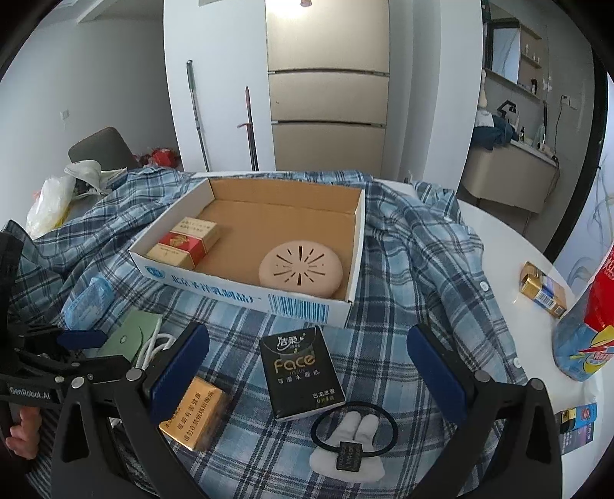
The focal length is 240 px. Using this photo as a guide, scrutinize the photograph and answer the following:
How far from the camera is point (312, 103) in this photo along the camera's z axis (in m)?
0.880

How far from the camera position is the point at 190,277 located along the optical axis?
19.8 cm

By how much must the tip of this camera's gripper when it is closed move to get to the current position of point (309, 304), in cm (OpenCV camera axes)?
(0.2, 0.0, 5.1)

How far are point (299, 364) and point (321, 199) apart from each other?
227mm

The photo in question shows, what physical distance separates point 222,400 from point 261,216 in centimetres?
24.2

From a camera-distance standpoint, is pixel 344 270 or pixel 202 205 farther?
pixel 202 205

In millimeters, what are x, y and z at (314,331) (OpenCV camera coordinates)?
(6, 56, 171)

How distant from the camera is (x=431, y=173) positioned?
3.572 ft

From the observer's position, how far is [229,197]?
350 mm

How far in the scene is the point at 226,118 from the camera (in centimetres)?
139.3

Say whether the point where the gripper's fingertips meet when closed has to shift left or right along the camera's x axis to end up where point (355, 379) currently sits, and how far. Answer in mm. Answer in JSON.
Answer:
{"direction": "right", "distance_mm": 37}

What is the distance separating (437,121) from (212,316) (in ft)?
4.045

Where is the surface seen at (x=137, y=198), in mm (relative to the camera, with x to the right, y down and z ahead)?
(-314, -108, 350)

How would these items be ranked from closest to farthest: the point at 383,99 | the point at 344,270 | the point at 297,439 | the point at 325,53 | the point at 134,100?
the point at 297,439 → the point at 344,270 → the point at 325,53 → the point at 383,99 → the point at 134,100

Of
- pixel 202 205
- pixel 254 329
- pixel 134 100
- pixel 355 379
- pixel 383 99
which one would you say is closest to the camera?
pixel 355 379

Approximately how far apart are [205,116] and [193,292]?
5.519ft

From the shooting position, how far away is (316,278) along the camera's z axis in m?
0.215

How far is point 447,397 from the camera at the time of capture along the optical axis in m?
0.061

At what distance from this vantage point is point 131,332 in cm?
16.7

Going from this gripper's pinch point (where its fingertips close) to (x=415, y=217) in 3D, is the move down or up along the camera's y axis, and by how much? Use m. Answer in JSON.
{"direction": "up", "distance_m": 0.081}

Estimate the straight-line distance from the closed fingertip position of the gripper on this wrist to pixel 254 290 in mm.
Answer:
69

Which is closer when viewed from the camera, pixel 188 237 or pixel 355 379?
pixel 355 379

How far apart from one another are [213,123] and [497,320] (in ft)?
6.025

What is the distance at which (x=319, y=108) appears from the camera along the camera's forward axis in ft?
2.924

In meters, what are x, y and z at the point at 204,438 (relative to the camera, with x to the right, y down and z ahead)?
(-0.068, 0.122, 0.112)

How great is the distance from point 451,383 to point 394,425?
0.333ft

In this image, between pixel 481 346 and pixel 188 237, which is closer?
pixel 481 346
